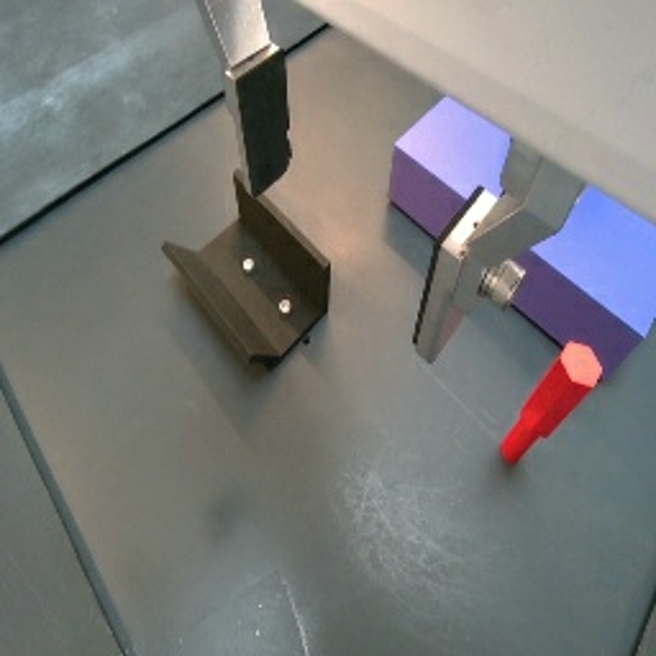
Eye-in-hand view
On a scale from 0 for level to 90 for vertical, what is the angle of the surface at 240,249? 1 degree
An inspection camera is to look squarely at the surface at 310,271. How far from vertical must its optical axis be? 87 degrees
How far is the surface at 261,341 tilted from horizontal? 48 degrees
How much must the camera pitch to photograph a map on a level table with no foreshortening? 34 degrees
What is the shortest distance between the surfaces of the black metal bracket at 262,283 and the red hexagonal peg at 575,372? 155mm
